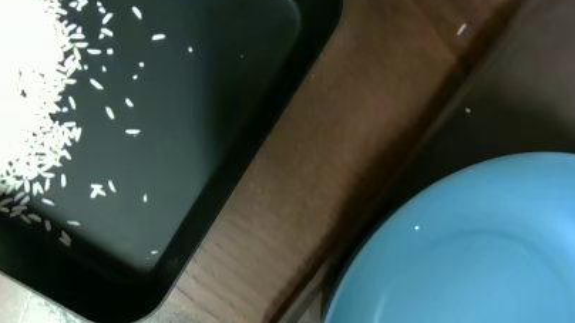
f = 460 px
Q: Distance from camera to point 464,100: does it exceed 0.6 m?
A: no
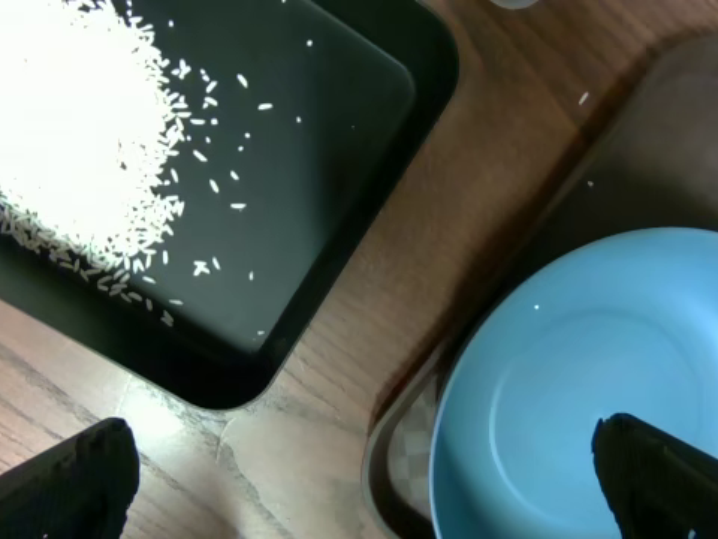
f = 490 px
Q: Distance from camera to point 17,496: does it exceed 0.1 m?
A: no
